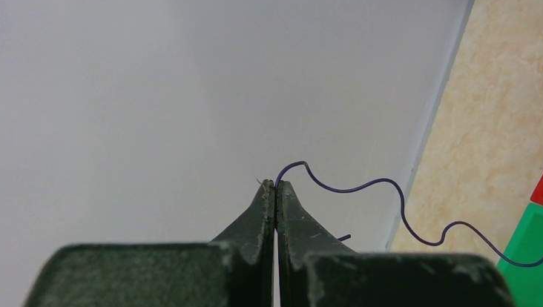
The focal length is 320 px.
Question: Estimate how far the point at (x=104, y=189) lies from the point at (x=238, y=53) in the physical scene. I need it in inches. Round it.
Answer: They're about 12 inches apart.

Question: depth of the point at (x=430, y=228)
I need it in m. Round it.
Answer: Somewhere near 0.56 meters.

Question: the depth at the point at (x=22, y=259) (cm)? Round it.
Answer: I'd estimate 47 centimeters.

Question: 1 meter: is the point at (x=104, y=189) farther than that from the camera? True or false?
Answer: False.

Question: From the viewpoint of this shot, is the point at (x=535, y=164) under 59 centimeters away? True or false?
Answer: True.

